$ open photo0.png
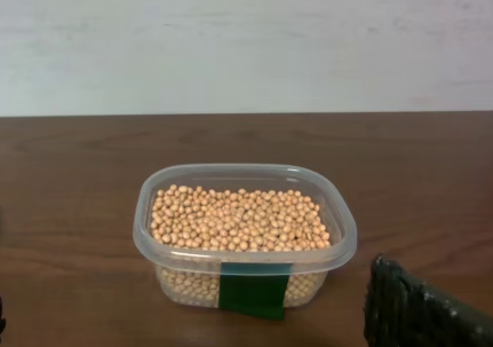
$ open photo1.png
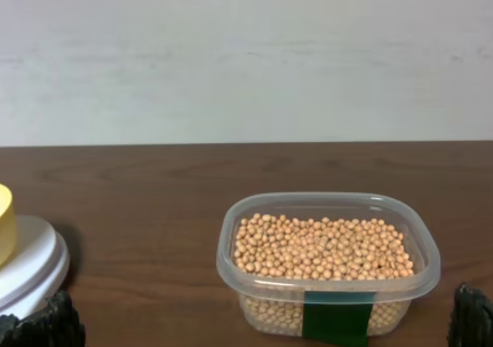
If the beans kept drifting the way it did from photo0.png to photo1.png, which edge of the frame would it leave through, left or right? right
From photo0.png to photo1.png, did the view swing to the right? no
